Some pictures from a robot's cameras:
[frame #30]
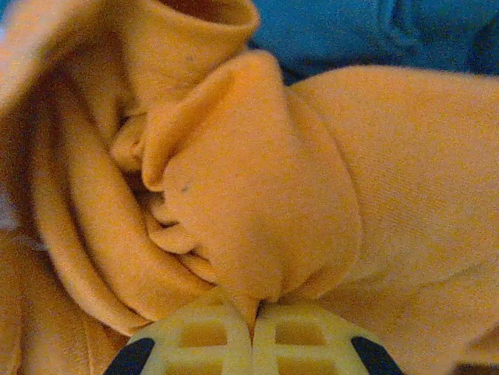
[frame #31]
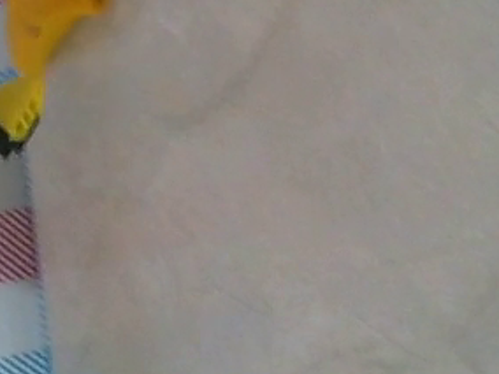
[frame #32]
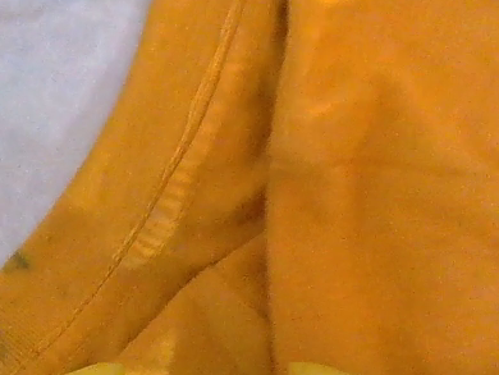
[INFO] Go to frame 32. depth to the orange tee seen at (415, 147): 112 millimetres
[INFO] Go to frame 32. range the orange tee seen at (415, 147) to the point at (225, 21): 49 millimetres
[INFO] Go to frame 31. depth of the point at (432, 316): 338 millimetres
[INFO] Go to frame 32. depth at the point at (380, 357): 113 millimetres
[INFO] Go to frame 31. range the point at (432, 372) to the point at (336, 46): 170 millimetres
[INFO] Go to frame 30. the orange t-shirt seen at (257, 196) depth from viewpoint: 70 millimetres
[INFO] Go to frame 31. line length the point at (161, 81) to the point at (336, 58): 187 millimetres
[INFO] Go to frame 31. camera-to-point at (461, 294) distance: 324 millimetres
